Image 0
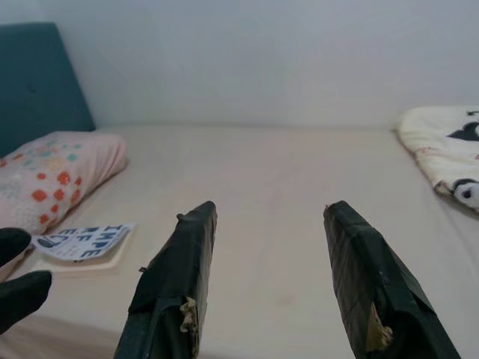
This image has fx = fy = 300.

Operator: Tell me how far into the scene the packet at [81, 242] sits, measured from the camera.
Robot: 69.0 centimetres
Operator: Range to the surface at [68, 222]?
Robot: 77.3 centimetres
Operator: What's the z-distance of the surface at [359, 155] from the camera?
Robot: 88.7 centimetres
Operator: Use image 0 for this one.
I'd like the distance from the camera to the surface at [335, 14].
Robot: 89.3 centimetres
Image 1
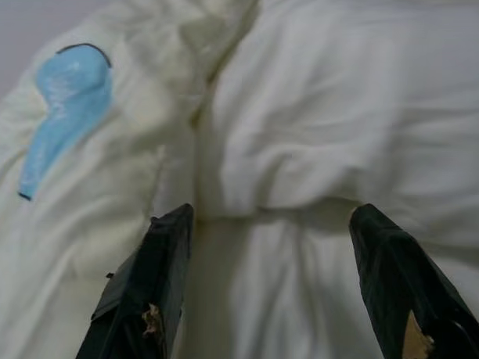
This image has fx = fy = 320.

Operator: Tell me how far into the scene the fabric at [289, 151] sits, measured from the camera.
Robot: 17.9 centimetres
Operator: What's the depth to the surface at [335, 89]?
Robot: 15.7 centimetres
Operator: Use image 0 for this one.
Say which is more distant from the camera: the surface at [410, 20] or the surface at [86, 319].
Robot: The surface at [410, 20]
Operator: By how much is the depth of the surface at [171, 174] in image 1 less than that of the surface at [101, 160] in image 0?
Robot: 71.1 centimetres
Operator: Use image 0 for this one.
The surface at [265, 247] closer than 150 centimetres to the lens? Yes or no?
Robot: Yes
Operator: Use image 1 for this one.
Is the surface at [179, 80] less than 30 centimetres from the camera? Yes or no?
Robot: Yes
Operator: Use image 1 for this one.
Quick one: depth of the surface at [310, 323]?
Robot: 17.8 centimetres
